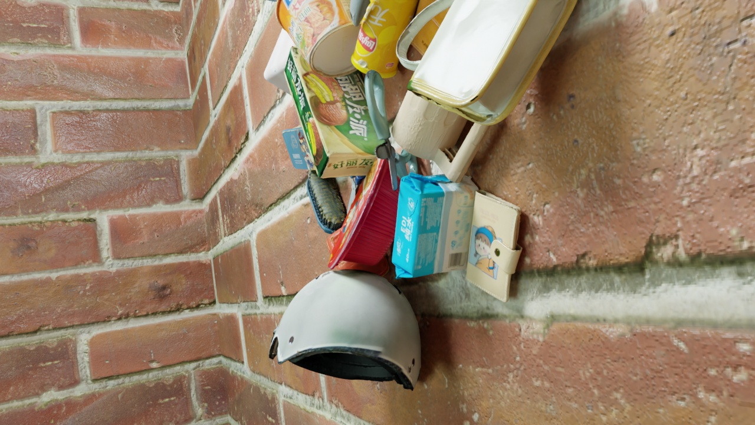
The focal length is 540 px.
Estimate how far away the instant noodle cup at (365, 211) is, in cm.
79.2
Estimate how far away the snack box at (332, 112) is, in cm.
89.9
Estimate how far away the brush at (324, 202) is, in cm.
106.4
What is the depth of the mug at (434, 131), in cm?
64.7
